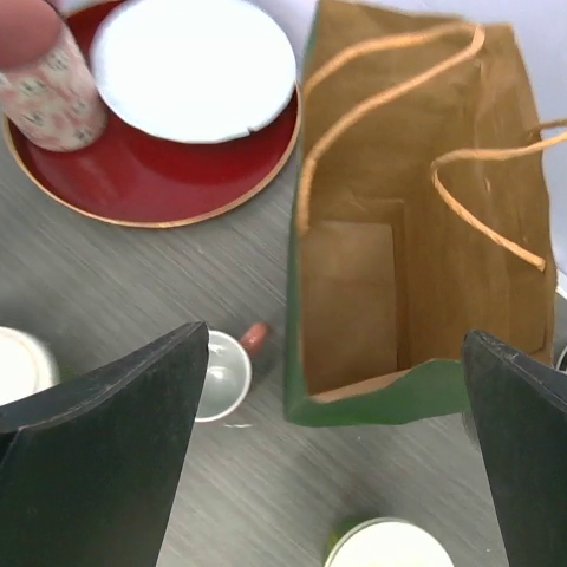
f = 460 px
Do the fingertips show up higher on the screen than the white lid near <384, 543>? Yes.
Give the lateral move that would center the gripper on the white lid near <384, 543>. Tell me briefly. Around 3 centimetres right.
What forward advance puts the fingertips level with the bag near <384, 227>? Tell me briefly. Around 28 centimetres forward.
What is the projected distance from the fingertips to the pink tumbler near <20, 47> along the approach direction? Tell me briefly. Roughly 31 centimetres.
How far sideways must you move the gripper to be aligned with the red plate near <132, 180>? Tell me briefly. Should be 22 centimetres left.
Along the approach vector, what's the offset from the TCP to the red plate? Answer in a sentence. I'd say 31 centimetres.
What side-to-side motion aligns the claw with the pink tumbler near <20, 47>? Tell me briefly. Roughly 26 centimetres left for the pink tumbler near <20, 47>.
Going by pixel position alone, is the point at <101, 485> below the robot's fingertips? Yes.
